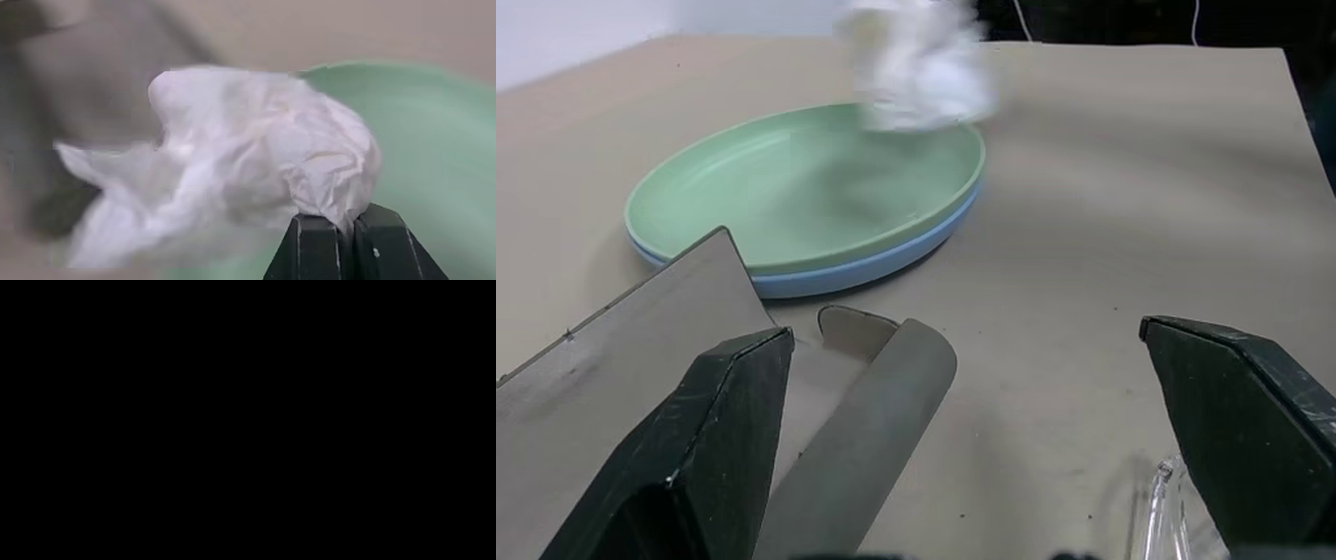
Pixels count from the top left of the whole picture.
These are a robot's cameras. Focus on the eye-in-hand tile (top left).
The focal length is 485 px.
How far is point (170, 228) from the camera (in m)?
0.108
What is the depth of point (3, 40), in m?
0.248
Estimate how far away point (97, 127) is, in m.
0.248
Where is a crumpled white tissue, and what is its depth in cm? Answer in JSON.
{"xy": [223, 175], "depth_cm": 10.5}
